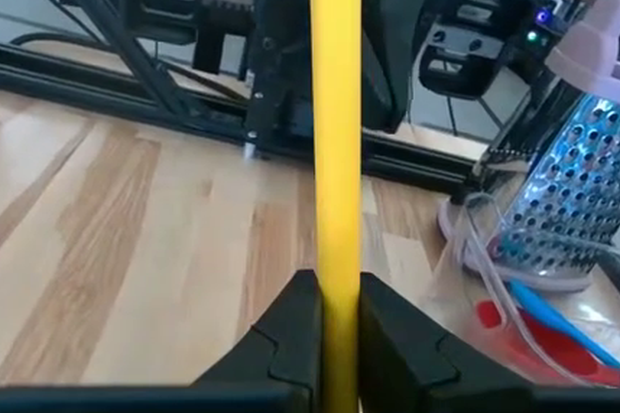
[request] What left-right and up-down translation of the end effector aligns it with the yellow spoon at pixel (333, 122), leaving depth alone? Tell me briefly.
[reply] Move the gripper 0.1 inches left and 1.6 inches up.
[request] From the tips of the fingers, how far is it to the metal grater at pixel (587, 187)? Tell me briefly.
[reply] Estimated at 14.9 inches.
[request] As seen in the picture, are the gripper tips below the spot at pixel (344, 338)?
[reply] No.
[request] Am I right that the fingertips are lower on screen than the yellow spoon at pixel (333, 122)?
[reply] Yes.
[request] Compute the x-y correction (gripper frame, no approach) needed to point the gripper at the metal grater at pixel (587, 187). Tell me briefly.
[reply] Move 9.5 inches right and 2.5 inches down.
